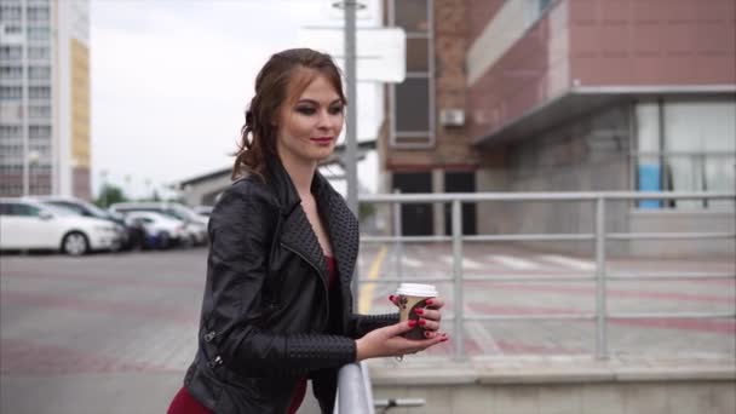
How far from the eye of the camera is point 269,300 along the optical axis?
5.38ft

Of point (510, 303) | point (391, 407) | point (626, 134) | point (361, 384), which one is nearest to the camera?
point (361, 384)

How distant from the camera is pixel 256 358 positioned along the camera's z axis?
1577 mm

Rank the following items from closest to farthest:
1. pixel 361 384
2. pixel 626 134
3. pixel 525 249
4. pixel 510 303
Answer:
pixel 361 384 < pixel 525 249 < pixel 510 303 < pixel 626 134

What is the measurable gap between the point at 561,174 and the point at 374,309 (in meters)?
15.5

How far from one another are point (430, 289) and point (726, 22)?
17.5m

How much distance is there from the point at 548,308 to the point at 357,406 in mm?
8158

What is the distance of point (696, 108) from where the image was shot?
1797 cm

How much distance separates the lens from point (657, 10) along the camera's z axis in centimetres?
1731

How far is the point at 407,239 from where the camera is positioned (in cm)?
576

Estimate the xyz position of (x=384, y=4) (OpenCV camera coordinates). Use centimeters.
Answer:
(64, -794, 3269)

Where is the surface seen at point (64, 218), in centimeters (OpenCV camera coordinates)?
(-760, 29, 2092)

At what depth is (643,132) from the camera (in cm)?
1808

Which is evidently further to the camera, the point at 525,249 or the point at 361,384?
the point at 525,249

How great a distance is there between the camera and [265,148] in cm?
175

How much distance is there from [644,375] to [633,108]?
1361 centimetres

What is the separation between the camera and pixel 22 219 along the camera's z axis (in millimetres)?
20531

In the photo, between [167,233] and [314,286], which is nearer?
[314,286]

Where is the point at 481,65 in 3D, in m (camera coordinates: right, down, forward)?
(3.82, -4.76, 28.17)

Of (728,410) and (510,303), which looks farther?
(510,303)

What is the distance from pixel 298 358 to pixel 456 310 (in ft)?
14.0

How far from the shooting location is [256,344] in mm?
1565

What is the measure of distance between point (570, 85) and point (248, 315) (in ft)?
54.1
